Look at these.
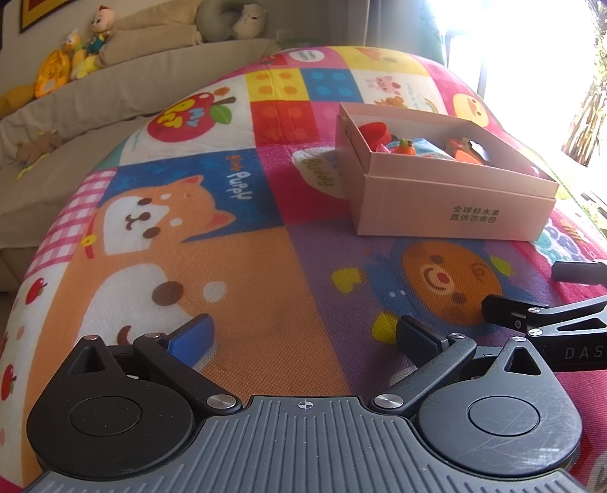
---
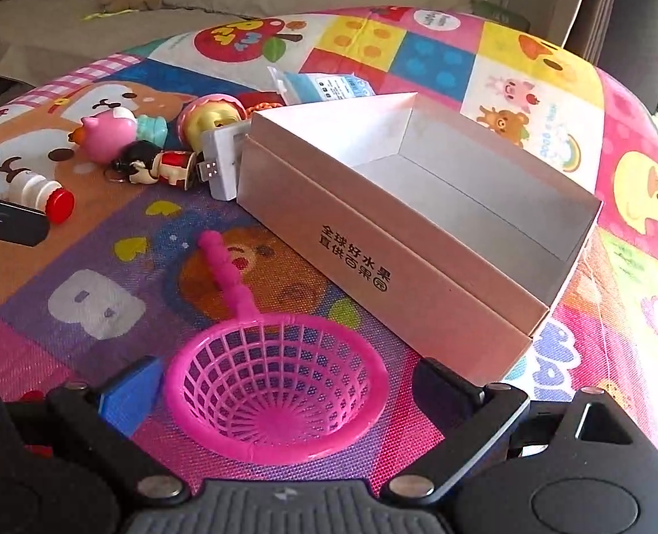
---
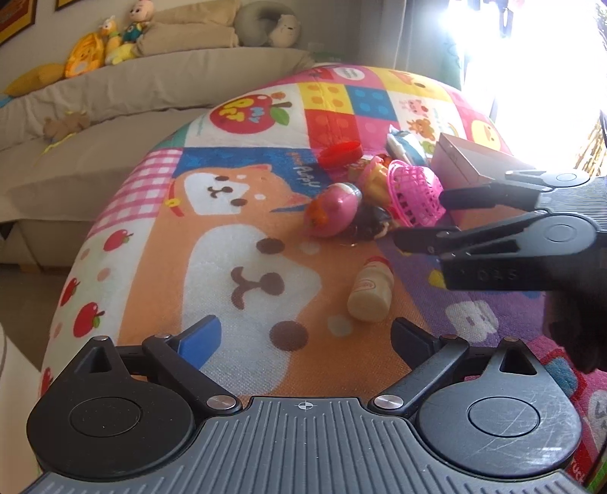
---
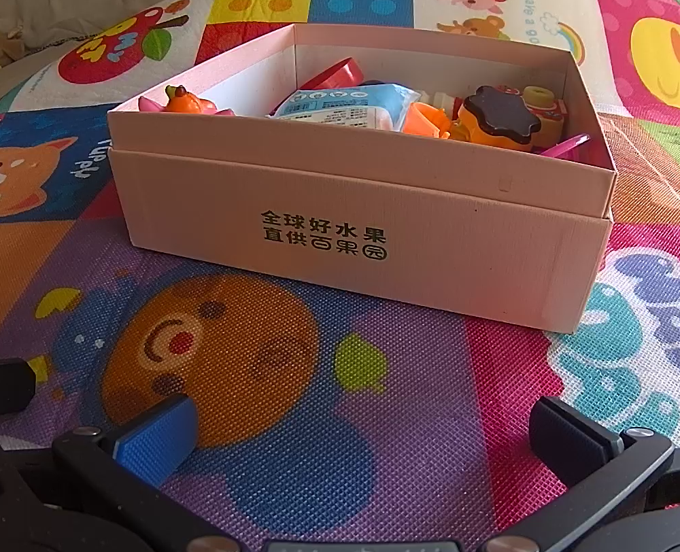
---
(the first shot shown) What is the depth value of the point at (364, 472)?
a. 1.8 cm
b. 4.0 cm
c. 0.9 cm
b.
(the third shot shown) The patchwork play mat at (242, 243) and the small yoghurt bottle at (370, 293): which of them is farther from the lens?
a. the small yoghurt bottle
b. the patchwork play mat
b.
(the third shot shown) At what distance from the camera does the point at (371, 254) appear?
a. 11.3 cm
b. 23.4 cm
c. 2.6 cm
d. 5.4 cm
b.
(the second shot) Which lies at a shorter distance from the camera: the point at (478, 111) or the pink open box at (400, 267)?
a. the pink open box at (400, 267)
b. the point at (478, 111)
a.
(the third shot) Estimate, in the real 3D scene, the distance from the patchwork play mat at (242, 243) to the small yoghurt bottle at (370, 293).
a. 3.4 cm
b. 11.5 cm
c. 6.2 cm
b.
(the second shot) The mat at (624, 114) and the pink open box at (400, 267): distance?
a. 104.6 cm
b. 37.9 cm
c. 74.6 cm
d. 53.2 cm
d.
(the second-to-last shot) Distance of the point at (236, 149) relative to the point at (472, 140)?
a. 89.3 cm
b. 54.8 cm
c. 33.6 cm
b.
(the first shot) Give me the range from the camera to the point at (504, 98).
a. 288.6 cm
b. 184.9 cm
b.
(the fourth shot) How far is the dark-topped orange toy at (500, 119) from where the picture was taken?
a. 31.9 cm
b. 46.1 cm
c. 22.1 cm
c.
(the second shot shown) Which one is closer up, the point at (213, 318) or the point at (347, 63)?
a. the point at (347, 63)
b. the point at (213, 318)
b.
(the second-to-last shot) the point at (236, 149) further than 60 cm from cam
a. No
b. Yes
a.
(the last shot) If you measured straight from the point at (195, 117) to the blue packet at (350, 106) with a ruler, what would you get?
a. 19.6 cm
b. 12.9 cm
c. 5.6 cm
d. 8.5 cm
d.
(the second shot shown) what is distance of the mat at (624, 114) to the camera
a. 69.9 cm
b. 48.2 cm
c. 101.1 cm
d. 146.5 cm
b.
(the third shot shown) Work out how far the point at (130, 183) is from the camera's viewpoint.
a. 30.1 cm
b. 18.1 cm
a.
